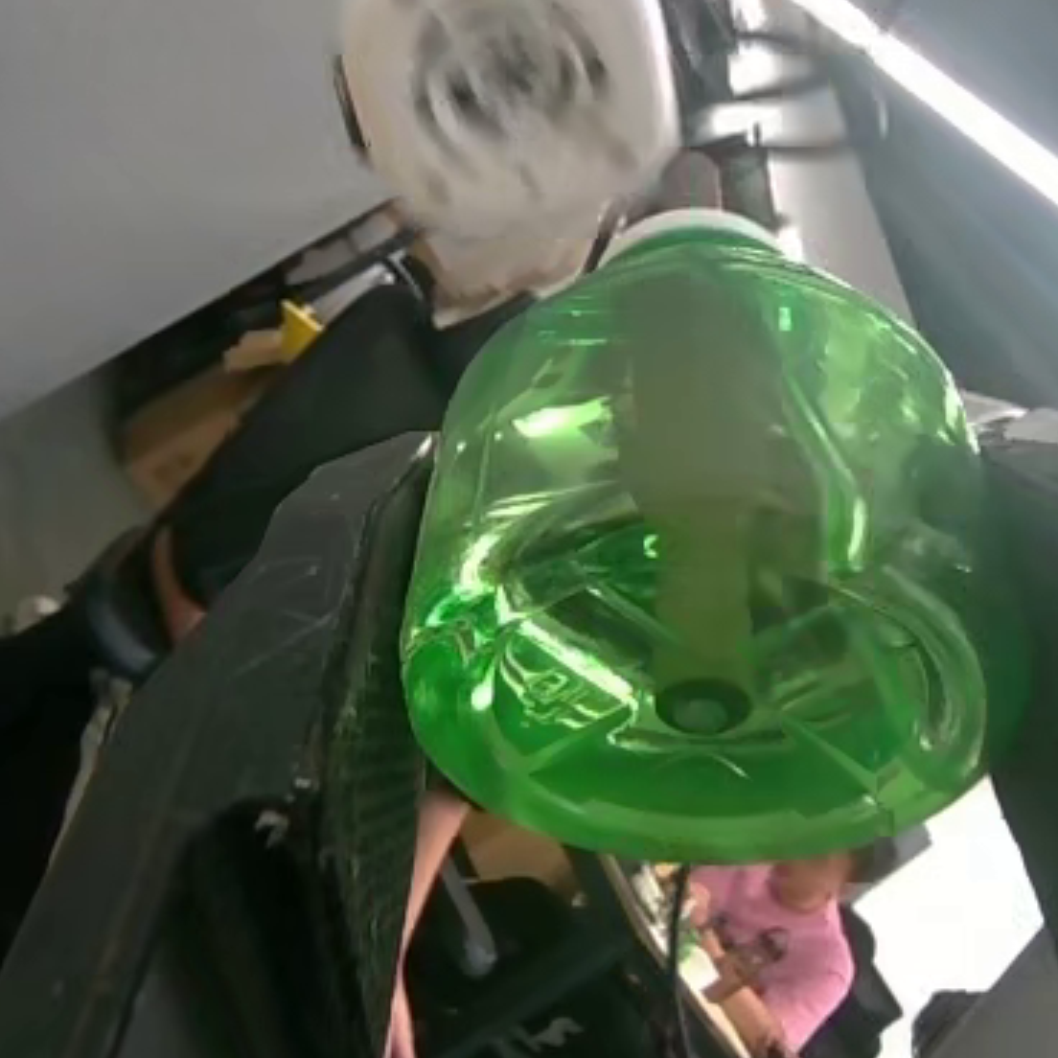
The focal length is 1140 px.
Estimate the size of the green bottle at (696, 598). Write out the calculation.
Physical span ≈ 5.0 cm
Edges: (626, 247), (748, 858)
Span in the image = √((748 − 626)² + (858 − 247)²) = 623 px
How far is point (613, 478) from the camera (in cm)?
7.5
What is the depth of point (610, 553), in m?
0.074
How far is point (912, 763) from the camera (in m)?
0.079
